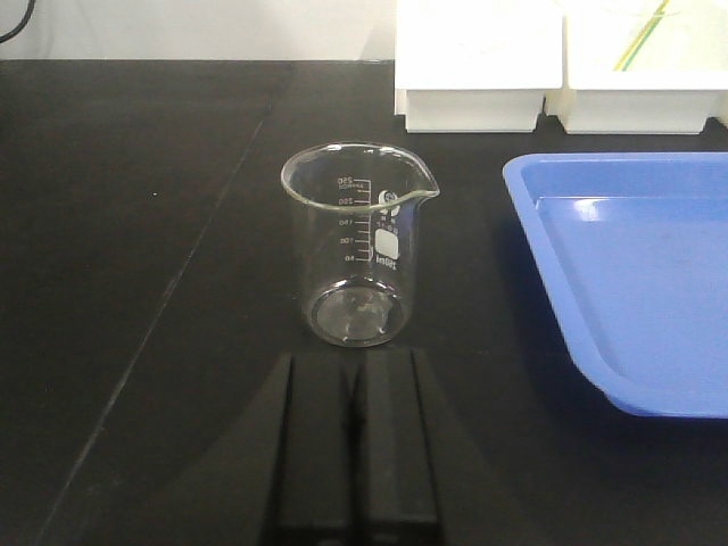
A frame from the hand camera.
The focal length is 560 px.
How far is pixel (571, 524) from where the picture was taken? 23.3 cm
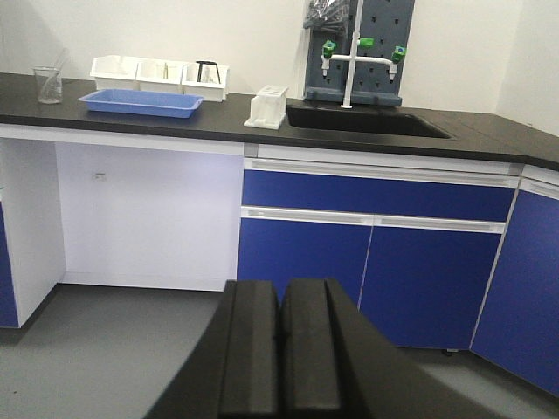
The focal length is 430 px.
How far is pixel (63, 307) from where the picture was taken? 161.4 cm
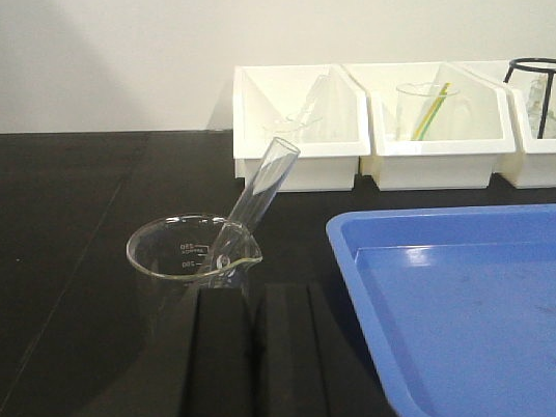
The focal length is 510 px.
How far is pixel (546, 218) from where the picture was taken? 48.8 cm
